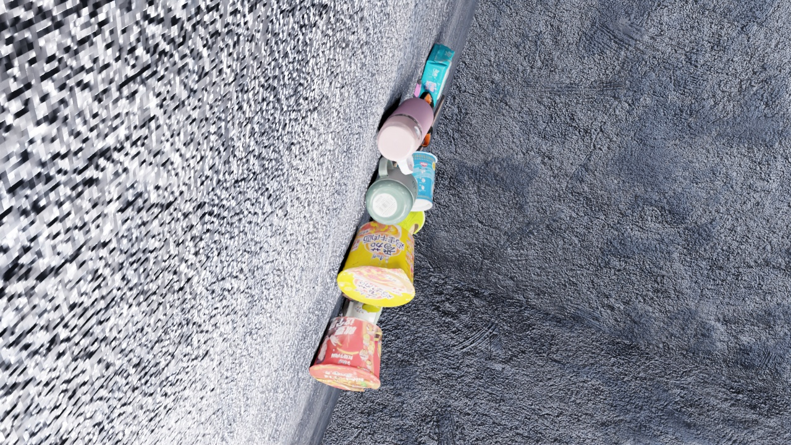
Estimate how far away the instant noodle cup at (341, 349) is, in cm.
110.2
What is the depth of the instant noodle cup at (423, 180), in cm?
122.9
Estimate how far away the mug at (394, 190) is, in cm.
99.9
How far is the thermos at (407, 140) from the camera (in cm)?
90.3
